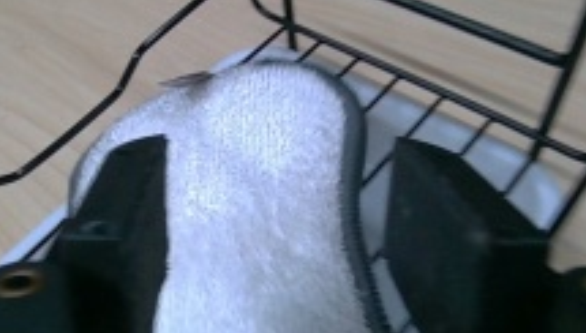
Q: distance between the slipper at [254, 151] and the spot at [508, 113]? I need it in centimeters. 11.7
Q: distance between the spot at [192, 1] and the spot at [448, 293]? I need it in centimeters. 25.9
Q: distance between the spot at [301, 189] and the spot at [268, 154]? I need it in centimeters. 1.6
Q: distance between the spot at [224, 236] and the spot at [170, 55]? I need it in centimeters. 15.0
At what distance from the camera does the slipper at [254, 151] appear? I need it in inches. 6.8
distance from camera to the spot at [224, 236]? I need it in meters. 0.157
